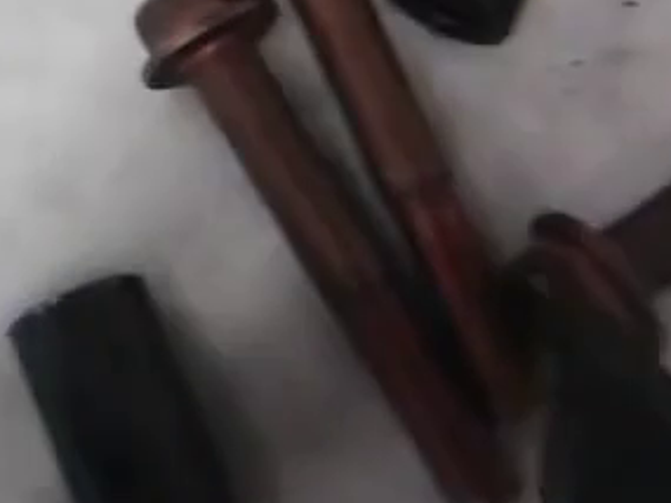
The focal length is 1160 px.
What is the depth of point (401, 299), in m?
0.140
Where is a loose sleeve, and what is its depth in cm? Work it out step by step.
Location: (128, 431)
Edges: (57, 466), (198, 403)
Apparent size = sqrt((198 - 57)^2 + (466 - 403)^2) = 154 px
Physical size ≈ 1.8 cm
Depth = focal length * physical size / apparent size = 1160 * 1.8 / 154 = 13.6 cm
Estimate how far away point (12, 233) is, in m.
0.153
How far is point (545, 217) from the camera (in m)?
0.141
